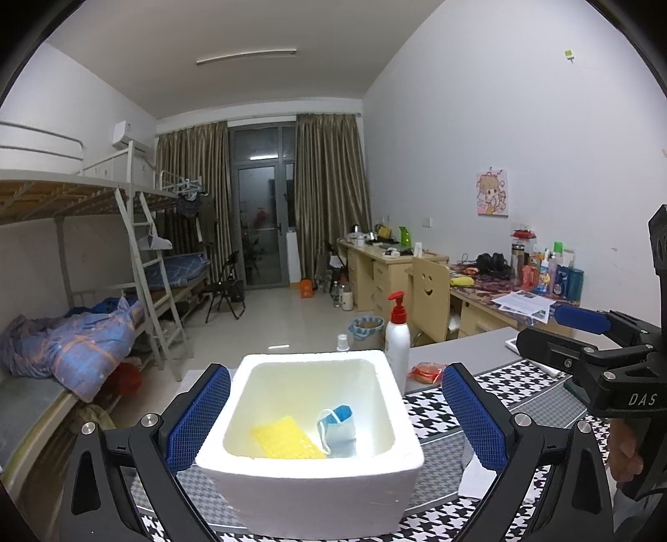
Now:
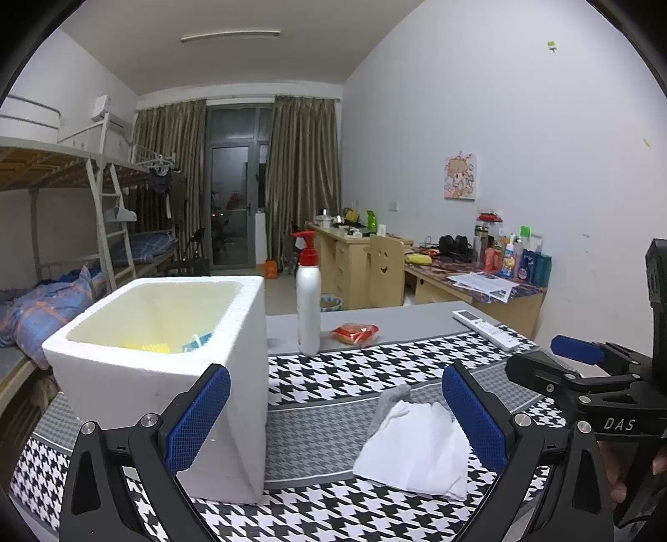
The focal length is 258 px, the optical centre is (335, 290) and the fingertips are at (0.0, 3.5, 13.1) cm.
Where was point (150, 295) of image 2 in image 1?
[269, 375]
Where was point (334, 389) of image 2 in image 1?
[426, 428]
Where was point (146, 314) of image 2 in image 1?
[268, 392]
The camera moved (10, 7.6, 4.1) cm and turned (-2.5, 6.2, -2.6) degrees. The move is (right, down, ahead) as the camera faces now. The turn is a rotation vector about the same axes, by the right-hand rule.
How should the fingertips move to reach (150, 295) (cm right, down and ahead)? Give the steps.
Same point in image 1: (269, 375)
Lens distortion: too large to triangulate
Depth ~ 24.4 cm
Right of the camera ~ -21.7 cm
Down from the camera ~ 0.6 cm
Offset = (right, down, depth) - fingertips = (-21.7, 0.6, 24.4) - (0.0, 3.5, 13.1) = (-21.7, -2.9, 11.3) cm
Between the fingers? no
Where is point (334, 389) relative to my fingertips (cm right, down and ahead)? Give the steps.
Same point in image 1: (426, 428)
Lens distortion: too large to triangulate
Depth ~ 34.0 cm
Right of the camera ~ -0.1 cm
Down from the camera ~ 13.8 cm
Offset = (right, down, depth) - fingertips = (-0.1, 13.8, 34.0) - (0.0, 3.5, 13.1) = (-0.1, 10.3, 20.9) cm
Between the fingers? no
